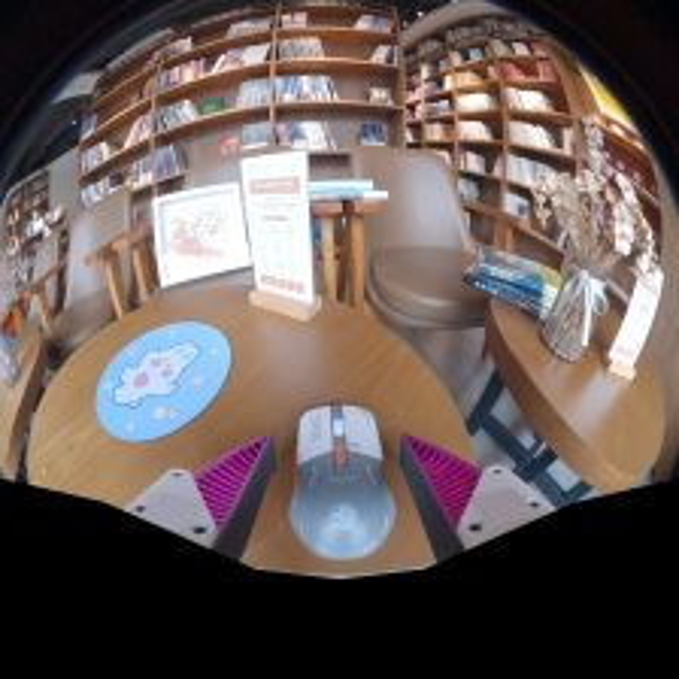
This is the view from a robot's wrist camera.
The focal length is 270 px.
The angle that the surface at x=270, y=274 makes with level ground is 89 deg.
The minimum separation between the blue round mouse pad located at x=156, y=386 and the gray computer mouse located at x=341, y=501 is 10.5 cm.
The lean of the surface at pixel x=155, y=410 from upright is 90 deg.
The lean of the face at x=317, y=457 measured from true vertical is 70 deg.
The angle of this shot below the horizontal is 38 deg.
